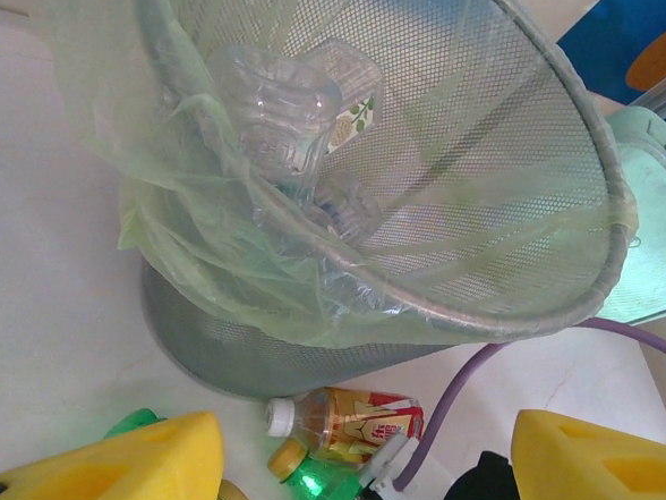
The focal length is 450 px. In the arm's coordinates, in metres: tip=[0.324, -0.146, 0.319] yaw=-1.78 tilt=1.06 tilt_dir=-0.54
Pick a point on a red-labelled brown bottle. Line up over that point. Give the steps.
Red-labelled brown bottle: at (359, 422)
Spot straight below the gripper: (160, 498)
Error right in the image ≈ 0.131 m
Error up in the image ≈ 0.055 m
Image right, in the arm's axes = (cos(yaw), sin(yaw)) = (cos(-1.78), sin(-1.78)) = (-0.208, -0.978)
Image up, in the arm's axes = (-sin(yaw), cos(yaw)) = (0.978, -0.208)
Move = error right × image right + error up × image up = 0.131 × (-0.208, -0.978) + 0.055 × (0.978, -0.208) = (0.027, -0.140) m
Target = tip + move = (0.324, -0.146) + (0.027, -0.140) = (0.351, -0.286) m
Length of the move = √(0.027² + (-0.140)²) = 0.143 m
Already lined up (within 0.02 m)? 0.143 ≥ 0.02, so no
